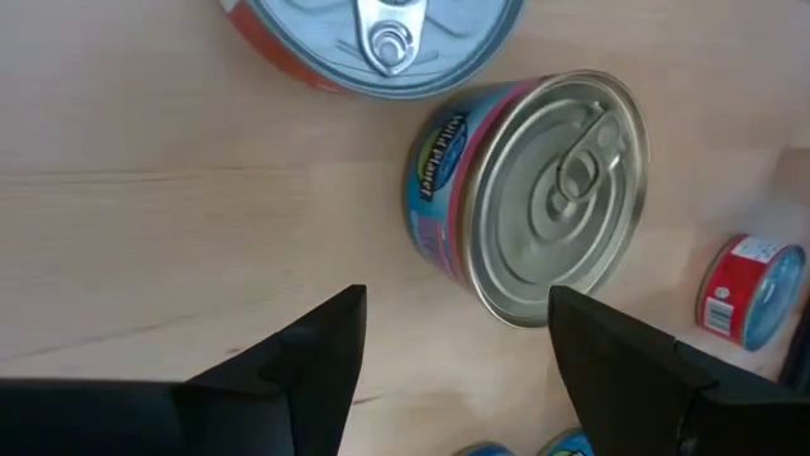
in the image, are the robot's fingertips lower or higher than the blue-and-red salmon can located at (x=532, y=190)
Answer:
In the image, the robot's fingertips appear lower than the blue-and-red salmon can located at (x=532, y=190).
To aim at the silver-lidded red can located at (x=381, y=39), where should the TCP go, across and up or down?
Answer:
Shift it 1.7 cm left and 6.5 cm up.
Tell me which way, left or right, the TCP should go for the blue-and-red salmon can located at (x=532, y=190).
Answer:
The blue-and-red salmon can located at (x=532, y=190)? right.
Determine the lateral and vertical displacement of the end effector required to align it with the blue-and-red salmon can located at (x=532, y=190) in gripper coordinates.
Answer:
It's 2.5 cm right and 2.6 cm up.
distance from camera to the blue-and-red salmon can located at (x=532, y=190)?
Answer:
I'd estimate 11.8 cm.
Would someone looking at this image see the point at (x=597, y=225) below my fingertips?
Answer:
No.
